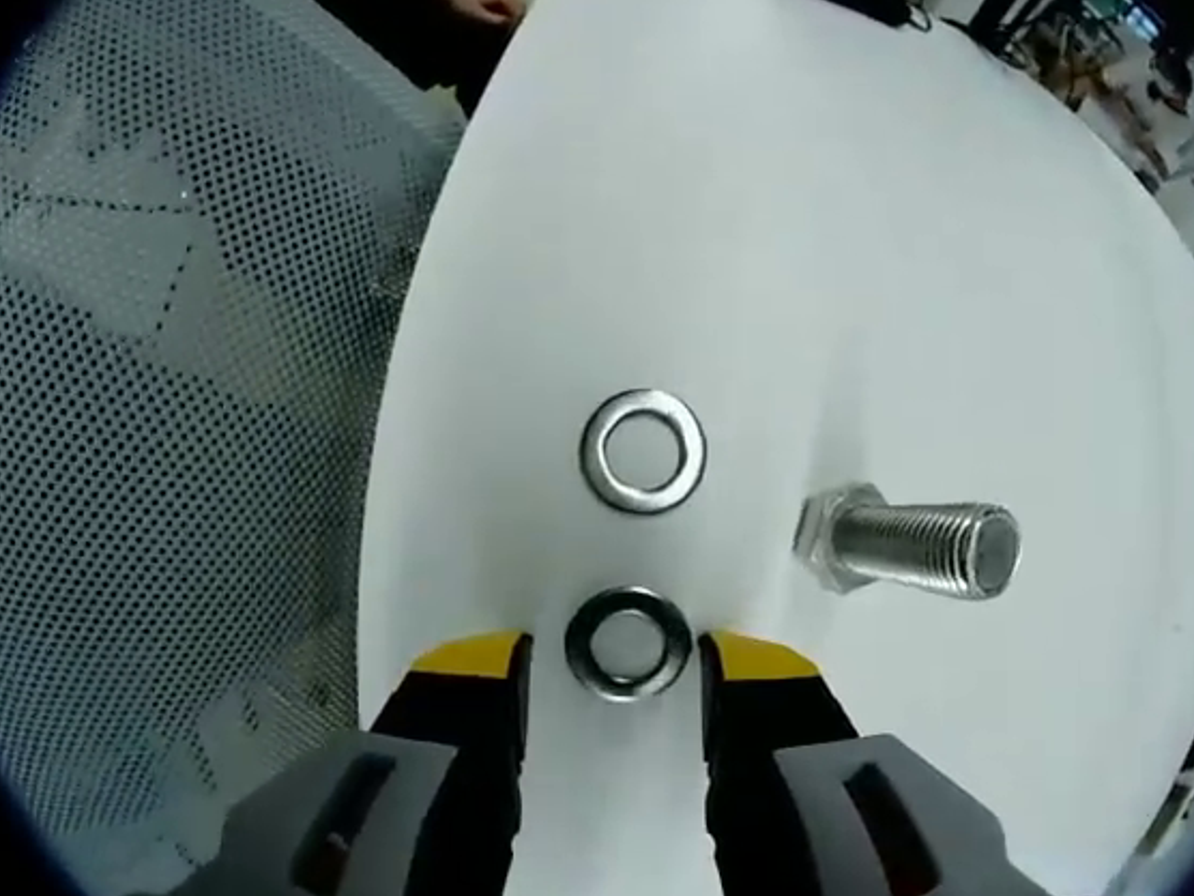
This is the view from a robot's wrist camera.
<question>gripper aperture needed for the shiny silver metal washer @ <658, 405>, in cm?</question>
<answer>4 cm.</answer>
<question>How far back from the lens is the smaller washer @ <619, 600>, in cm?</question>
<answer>13 cm.</answer>
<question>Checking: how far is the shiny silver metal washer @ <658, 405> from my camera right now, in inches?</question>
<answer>5 in.</answer>
